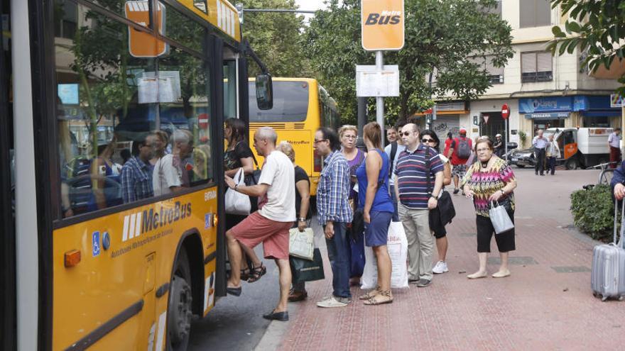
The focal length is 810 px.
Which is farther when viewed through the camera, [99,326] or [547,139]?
[547,139]

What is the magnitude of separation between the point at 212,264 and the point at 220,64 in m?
1.64

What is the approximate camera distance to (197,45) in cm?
607

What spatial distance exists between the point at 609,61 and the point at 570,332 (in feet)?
13.0

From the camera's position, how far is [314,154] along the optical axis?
17609 millimetres

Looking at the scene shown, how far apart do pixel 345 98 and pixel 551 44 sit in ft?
69.0

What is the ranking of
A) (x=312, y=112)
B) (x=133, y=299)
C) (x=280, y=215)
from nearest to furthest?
(x=133, y=299) → (x=280, y=215) → (x=312, y=112)

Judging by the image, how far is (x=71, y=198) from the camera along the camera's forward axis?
11.7ft

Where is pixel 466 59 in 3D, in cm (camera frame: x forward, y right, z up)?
(2684, 514, 385)

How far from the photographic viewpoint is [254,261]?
745 cm

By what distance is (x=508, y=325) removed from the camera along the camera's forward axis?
23.4 feet

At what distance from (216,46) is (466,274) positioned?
473cm

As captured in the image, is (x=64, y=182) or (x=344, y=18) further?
(x=344, y=18)

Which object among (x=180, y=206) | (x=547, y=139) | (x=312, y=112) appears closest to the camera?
(x=180, y=206)

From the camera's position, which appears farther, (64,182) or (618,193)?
(618,193)

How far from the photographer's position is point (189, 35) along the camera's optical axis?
19.1ft

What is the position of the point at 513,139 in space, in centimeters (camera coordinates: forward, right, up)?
(4834, 1205, 217)

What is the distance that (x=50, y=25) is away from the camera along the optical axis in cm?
347

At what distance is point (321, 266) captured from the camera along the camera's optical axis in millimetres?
8070

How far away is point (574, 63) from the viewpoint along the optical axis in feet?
152

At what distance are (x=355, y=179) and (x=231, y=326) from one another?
2.19 m

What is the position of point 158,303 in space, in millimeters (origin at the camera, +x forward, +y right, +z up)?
(5000, -952, -796)

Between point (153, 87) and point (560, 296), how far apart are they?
17.1ft
